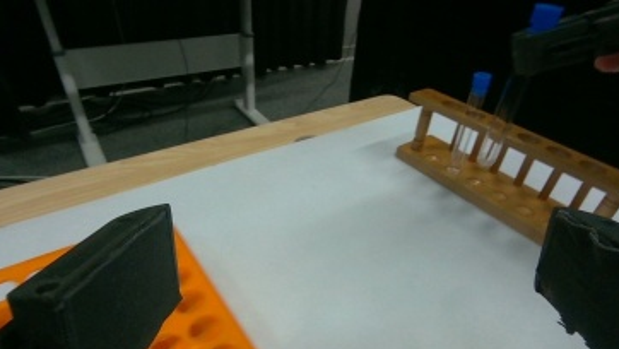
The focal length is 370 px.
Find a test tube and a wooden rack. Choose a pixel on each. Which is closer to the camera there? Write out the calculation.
Test tube: at (460, 144), depth ≈ 43.0 cm
Wooden rack: at (522, 206), depth ≈ 38.9 cm
Comparison: 38.9 < 43.0
Closer to the camera: wooden rack
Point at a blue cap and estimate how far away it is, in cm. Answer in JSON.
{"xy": [549, 19], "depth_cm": 23.3}
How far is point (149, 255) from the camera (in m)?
0.078
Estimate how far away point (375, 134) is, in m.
0.522
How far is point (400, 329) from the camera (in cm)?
27.8
